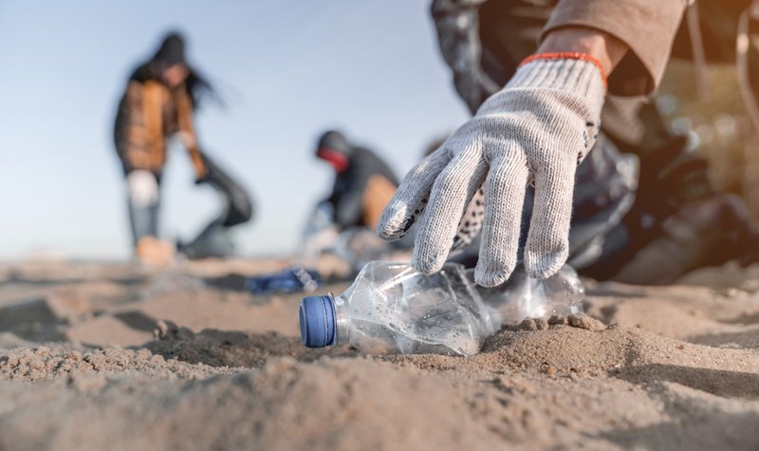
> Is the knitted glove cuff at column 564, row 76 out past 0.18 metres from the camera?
Yes
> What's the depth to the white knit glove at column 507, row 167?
0.343 metres
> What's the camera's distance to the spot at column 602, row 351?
0.320 metres
